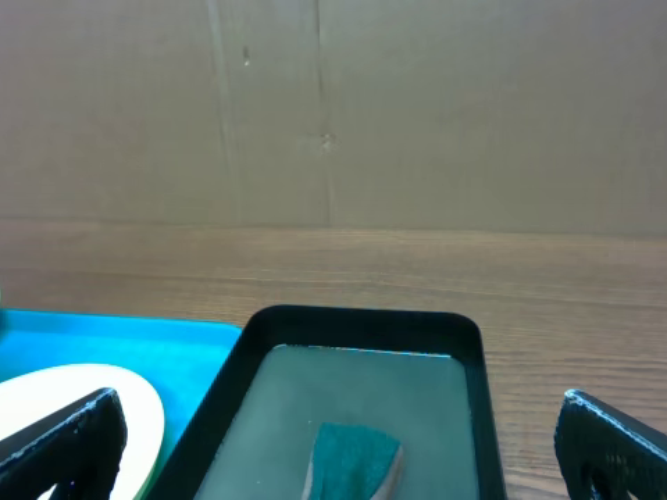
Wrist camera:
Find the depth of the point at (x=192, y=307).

48.2 centimeters

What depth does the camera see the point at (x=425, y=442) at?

30.2 centimeters

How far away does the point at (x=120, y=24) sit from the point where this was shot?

59.7 centimeters

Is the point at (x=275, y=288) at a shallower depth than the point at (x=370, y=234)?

yes

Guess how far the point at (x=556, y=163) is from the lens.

55.3 centimeters

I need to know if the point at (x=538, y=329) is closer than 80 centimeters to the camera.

yes

